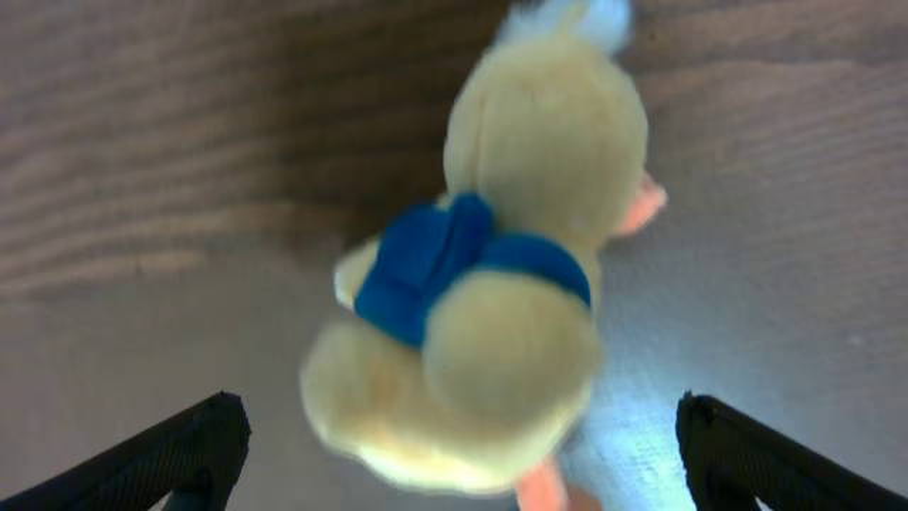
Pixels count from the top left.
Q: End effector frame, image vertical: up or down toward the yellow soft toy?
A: up
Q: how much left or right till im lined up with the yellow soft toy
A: 0.1 centimeters left
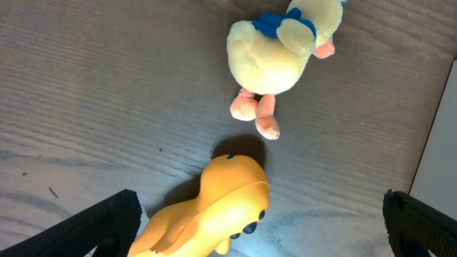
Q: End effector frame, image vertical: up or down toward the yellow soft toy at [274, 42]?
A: up
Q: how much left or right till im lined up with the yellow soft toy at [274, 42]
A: 1.2 centimeters right
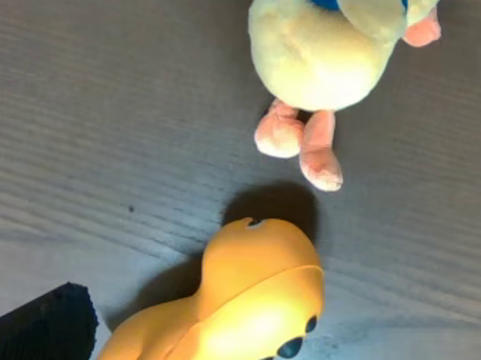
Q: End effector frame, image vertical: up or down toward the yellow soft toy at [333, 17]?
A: up
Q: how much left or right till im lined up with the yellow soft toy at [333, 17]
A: 1.2 centimeters right
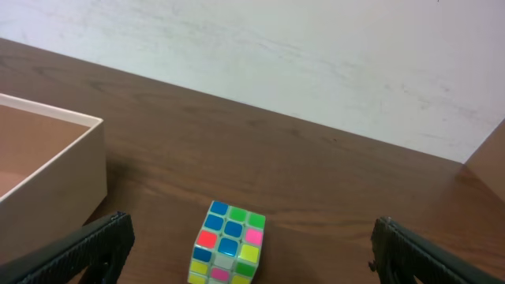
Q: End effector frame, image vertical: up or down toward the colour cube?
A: down
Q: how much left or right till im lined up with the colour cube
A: 2.0 centimeters left
